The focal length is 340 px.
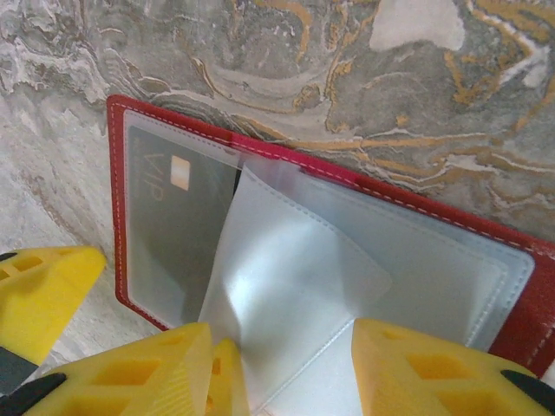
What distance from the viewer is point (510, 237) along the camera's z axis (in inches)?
3.15

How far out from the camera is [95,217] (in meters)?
0.175

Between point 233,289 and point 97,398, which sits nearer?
point 97,398

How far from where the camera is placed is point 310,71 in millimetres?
96

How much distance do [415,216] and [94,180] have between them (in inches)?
5.90

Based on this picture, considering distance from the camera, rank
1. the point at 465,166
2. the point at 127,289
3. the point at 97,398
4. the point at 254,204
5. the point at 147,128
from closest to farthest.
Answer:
the point at 97,398, the point at 465,166, the point at 254,204, the point at 147,128, the point at 127,289

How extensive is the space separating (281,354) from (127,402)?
0.222ft

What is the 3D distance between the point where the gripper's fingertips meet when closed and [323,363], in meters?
0.028

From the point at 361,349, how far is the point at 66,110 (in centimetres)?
16.9

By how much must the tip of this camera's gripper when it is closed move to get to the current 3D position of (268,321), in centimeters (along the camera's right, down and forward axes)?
(-0.5, 0.3, 2.2)

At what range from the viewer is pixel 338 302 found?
104mm

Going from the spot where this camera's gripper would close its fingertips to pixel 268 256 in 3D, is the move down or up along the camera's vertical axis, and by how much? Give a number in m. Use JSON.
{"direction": "up", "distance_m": 0.020}

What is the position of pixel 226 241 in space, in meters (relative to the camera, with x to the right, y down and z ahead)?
(-0.017, 0.011, 0.112)

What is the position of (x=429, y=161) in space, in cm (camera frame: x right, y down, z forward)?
(3.8, -1.2, 8.6)

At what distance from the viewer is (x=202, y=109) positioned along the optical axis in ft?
0.392

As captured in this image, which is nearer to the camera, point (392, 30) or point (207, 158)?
point (392, 30)

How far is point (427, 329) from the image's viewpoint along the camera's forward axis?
0.309 feet

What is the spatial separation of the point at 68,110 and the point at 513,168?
182 mm

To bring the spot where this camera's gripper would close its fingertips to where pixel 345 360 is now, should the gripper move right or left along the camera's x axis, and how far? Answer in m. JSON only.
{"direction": "right", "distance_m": 0.020}

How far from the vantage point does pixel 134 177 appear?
14.7 cm

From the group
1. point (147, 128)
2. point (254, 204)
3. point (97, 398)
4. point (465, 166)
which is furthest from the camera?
point (147, 128)

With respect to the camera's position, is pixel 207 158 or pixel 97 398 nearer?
pixel 97 398

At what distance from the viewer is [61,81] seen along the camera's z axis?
0.160 meters

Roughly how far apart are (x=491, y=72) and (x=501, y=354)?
71 mm

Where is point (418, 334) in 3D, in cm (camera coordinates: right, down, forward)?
(3.3, 3.0, 7.9)

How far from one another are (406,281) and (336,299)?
2.2 centimetres

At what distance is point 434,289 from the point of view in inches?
3.58
